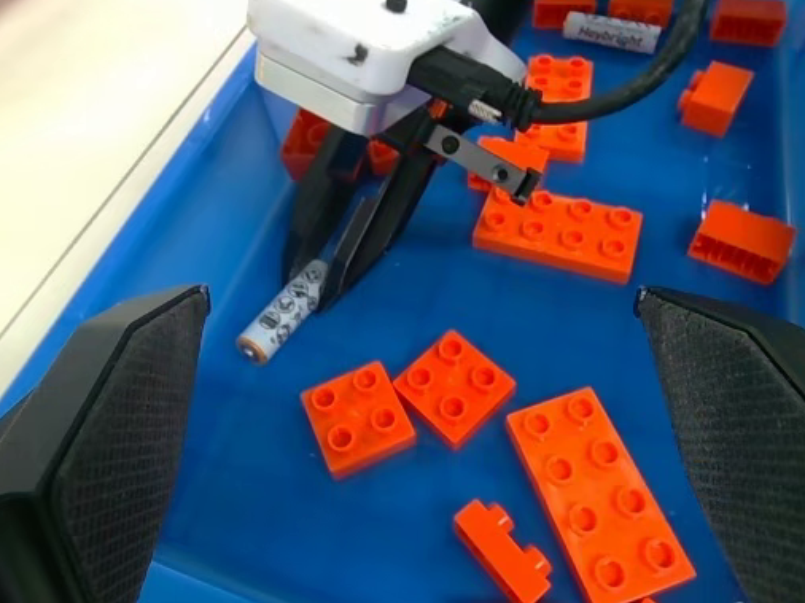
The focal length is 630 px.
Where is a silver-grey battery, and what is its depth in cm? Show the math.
Location: (296, 303)
Opposite edges: (246, 355), (327, 270)
Apparent size = √((327 - 246)² + (355 - 270)²) = 117 px
Real size ≈ 4.5 cm
Distance = focal length · real size / apparent size = 630 · 4.5 / 117 = 24.2 cm
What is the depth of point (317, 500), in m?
0.202
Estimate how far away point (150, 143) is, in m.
0.318
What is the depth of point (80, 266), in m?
0.274
